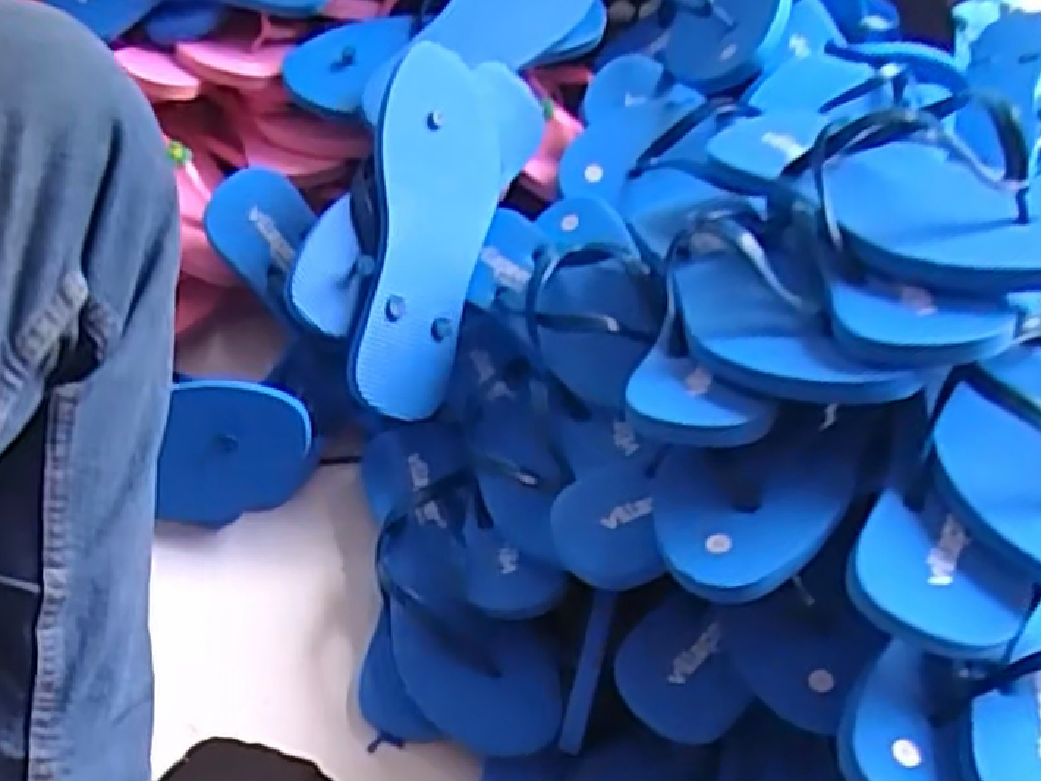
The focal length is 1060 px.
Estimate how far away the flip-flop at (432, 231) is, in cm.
72.3
